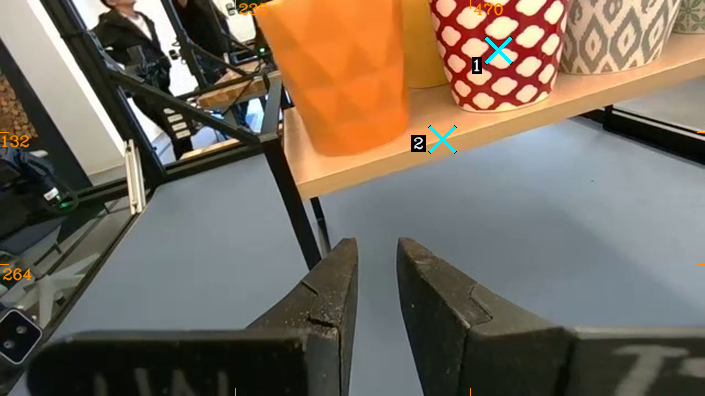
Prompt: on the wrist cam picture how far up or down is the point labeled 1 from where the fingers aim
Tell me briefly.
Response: You need 6 cm up.

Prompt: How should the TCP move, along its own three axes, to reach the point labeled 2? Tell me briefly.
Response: 4 cm to the right, 1 cm up and 12 cm forward in the gripper frame.

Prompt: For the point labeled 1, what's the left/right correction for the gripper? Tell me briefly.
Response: My estimate is 7 cm to the right.

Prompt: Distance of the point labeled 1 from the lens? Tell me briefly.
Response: It's about 21 cm away.

